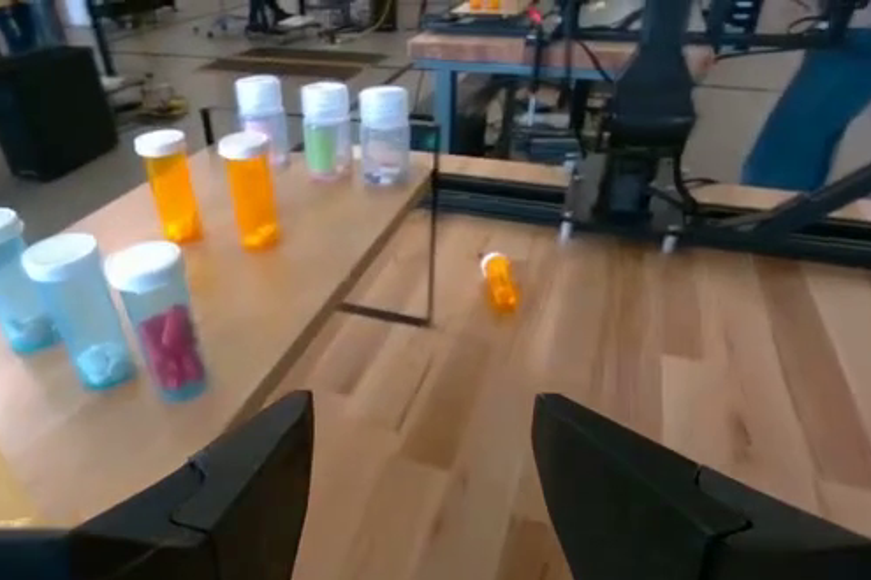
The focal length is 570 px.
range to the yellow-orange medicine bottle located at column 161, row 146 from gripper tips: 11 in
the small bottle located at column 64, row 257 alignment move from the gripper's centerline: 5 in to the left / 0 in up
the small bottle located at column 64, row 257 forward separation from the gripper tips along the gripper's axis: 4 in
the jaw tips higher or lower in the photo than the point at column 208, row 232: lower
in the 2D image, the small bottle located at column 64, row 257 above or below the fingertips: above
